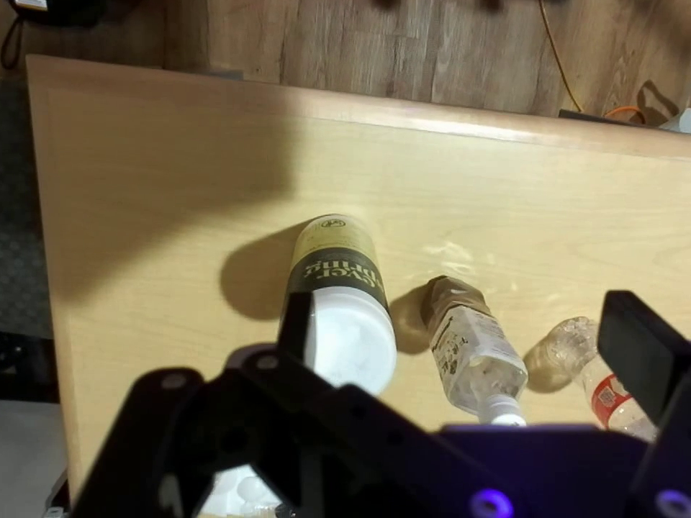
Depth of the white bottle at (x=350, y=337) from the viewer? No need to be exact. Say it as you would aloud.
Thirty-five centimetres
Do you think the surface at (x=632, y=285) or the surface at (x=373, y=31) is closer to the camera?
The surface at (x=632, y=285)
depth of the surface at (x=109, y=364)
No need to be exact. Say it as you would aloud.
Sixty centimetres
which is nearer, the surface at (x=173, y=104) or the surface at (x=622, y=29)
The surface at (x=173, y=104)
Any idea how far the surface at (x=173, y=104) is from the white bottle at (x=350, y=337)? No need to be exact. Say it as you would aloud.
Thirty-one centimetres
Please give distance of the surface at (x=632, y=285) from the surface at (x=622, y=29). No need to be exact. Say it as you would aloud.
Ninety centimetres
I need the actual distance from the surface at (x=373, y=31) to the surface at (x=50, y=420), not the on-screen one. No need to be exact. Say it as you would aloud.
One hundred twenty-six centimetres
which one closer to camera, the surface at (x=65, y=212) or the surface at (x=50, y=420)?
The surface at (x=65, y=212)
